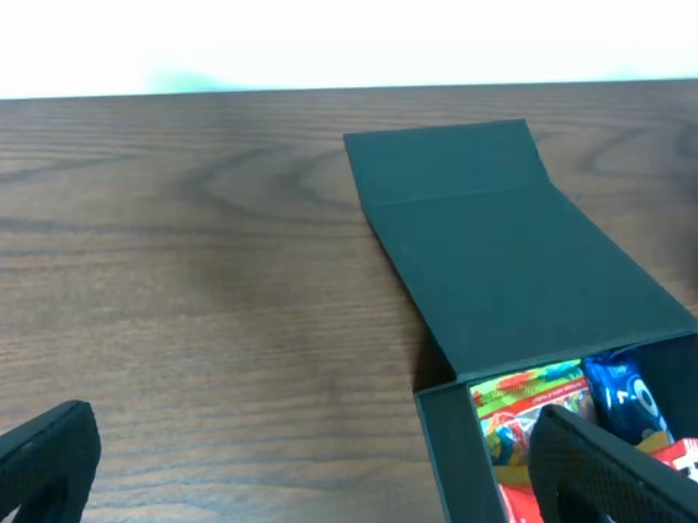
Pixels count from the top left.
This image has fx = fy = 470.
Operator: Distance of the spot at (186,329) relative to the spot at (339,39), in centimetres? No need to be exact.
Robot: 30 centimetres
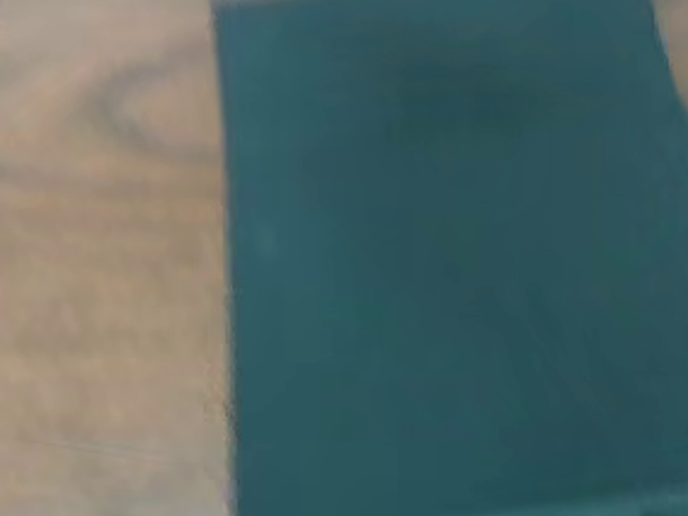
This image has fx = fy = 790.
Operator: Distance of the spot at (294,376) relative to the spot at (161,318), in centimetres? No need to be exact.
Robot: 9 centimetres
